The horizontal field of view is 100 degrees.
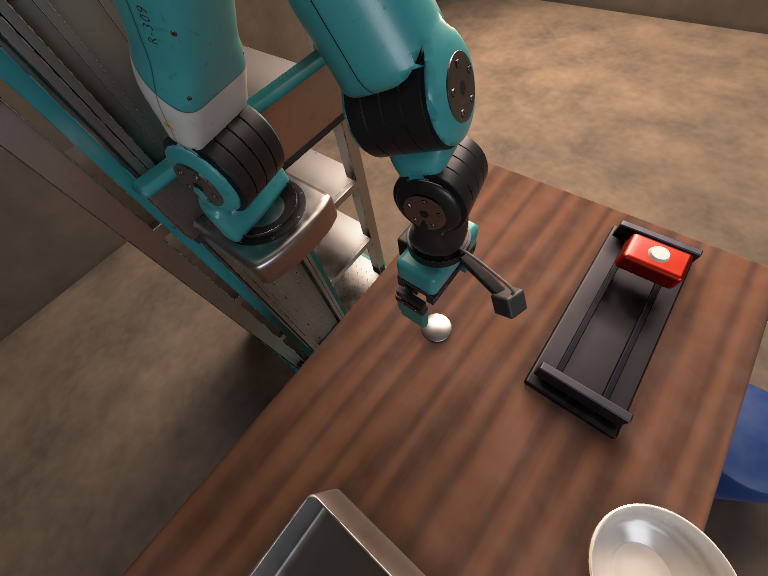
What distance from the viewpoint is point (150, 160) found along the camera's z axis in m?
0.451

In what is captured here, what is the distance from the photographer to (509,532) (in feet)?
1.436

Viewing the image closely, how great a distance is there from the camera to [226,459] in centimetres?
52.7

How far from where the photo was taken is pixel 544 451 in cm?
47.8

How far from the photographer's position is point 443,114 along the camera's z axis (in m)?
0.200

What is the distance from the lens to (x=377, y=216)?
1.693 meters

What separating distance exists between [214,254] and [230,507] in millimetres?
447

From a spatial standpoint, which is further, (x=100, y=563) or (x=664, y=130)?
(x=664, y=130)

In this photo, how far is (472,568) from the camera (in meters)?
0.425

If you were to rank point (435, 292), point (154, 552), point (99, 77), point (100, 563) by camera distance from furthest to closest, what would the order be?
point (100, 563) → point (154, 552) → point (99, 77) → point (435, 292)

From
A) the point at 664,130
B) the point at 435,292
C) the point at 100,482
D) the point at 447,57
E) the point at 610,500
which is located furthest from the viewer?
the point at 664,130

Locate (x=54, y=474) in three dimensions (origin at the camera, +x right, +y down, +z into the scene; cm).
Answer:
(-128.6, 72.8, 125.5)

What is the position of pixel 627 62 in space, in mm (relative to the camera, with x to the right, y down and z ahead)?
(1564, -1449, 2064)

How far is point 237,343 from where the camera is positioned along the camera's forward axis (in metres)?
1.433

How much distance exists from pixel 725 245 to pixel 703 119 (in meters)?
0.864

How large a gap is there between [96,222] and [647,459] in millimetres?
2304

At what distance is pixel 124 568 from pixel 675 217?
101.14 inches

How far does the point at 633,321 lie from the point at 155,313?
1847 millimetres

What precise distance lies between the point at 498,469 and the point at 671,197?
5.698ft

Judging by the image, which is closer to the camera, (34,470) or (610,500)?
(610,500)

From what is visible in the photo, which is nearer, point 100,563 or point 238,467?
point 238,467

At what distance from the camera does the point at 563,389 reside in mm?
490

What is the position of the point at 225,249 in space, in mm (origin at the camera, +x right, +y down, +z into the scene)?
(-235, -57, 476)
